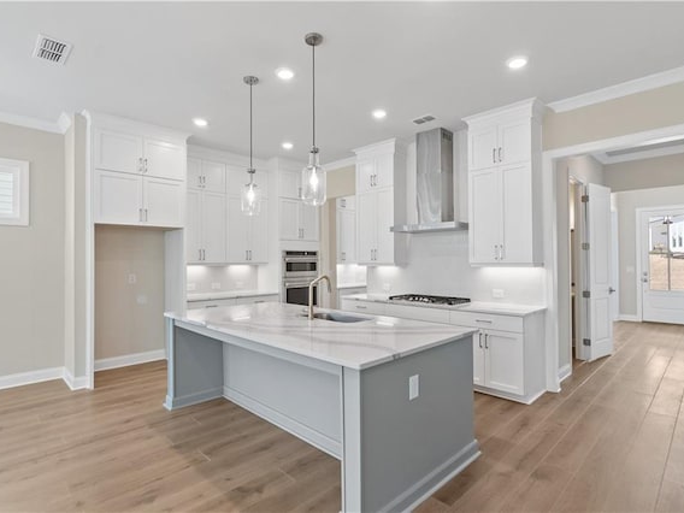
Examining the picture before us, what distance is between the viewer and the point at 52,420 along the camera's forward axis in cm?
328

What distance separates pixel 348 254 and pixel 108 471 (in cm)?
458

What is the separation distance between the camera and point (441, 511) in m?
2.11

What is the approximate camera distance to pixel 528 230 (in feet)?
12.8

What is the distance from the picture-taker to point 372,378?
1970 millimetres

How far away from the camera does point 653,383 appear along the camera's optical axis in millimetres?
4199

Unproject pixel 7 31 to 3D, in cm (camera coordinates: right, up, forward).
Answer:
(-227, 153, 260)

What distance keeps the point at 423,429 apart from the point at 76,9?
330 centimetres

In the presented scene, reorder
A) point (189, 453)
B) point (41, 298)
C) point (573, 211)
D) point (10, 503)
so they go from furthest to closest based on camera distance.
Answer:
point (573, 211)
point (41, 298)
point (189, 453)
point (10, 503)

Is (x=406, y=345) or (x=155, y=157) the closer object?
(x=406, y=345)

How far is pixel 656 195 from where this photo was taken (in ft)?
25.2

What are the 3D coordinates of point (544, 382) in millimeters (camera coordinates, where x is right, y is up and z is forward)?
(2078, -1291, 4017)

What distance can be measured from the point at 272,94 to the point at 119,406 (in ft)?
10.7

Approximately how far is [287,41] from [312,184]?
1.04 meters

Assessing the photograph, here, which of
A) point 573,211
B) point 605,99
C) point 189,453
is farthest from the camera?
point 573,211

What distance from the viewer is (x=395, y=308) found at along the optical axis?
4734 mm

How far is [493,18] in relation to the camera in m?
2.53

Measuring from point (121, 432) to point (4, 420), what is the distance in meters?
1.17

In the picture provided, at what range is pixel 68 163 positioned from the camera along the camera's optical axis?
4.36 meters

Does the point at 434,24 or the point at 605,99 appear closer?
the point at 434,24

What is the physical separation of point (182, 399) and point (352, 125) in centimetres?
343

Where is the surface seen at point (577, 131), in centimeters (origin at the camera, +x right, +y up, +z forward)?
(229, 121, 382)

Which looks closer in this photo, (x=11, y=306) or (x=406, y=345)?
(x=406, y=345)
